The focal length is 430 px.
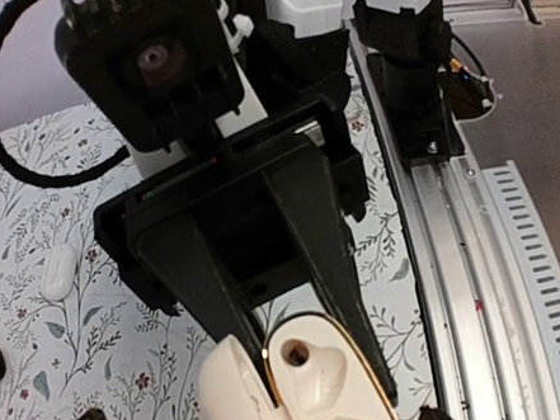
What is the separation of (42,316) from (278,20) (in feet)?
1.24

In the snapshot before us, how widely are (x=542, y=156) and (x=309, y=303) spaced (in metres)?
0.29

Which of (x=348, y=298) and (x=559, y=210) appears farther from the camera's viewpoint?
(x=559, y=210)

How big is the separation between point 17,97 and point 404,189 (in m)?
0.68

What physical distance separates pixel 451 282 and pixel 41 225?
46.6 centimetres

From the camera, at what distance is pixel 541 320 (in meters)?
0.30

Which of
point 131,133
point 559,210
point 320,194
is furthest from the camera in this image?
point 559,210

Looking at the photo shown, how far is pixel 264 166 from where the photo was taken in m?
0.14

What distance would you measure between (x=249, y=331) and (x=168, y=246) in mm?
36

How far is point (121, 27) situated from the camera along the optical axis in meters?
0.08

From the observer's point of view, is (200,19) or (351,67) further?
(351,67)

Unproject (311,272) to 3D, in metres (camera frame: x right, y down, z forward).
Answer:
(0.009, 0.017, 0.120)

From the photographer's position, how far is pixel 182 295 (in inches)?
4.79

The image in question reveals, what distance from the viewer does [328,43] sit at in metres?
0.24

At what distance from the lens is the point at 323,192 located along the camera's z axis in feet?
0.42

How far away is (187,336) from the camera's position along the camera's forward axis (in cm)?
36.1

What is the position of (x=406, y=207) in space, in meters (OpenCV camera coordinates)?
(0.120, -0.003, 0.397)

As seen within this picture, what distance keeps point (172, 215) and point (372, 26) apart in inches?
12.44

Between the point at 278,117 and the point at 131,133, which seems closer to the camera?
the point at 131,133

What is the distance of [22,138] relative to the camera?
0.62 metres

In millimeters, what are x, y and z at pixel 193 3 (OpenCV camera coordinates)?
(-18, -43, 82)

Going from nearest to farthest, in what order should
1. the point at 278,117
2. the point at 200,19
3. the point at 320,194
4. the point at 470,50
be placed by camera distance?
1. the point at 200,19
2. the point at 320,194
3. the point at 278,117
4. the point at 470,50

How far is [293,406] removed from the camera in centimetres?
9.5
